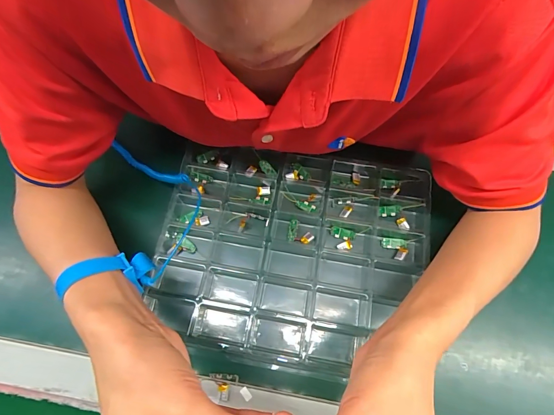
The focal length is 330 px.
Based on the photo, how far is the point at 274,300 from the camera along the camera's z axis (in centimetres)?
36.1

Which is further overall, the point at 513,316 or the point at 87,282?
the point at 513,316

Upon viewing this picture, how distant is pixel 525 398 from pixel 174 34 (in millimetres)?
443

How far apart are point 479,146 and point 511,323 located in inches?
8.07

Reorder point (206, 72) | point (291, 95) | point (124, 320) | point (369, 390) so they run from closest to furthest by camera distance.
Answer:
point (369, 390), point (124, 320), point (206, 72), point (291, 95)

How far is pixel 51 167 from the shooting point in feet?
0.97

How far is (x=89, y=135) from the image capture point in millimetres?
303

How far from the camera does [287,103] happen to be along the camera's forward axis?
26.3 cm

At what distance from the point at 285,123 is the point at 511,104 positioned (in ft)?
0.56

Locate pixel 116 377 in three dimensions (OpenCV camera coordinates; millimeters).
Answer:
(-89, 94, 184)

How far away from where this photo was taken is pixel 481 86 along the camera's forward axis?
24.6cm

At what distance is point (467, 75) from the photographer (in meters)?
0.24

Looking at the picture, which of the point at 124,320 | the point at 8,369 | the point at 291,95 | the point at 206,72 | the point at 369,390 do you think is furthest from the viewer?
the point at 8,369

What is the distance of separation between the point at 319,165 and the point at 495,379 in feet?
0.95

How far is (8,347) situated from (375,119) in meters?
0.43

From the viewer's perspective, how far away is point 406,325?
0.22 metres

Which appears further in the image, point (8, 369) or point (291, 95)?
point (8, 369)

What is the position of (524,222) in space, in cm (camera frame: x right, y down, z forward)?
(23.1, 1.4, 31.1)

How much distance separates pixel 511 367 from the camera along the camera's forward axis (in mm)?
336

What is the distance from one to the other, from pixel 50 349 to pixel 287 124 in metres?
0.32

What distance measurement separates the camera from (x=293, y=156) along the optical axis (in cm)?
41.8

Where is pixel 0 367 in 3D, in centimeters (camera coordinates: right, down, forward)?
(-27.8, 16.0, 33.4)

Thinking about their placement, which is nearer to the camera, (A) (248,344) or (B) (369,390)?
(B) (369,390)
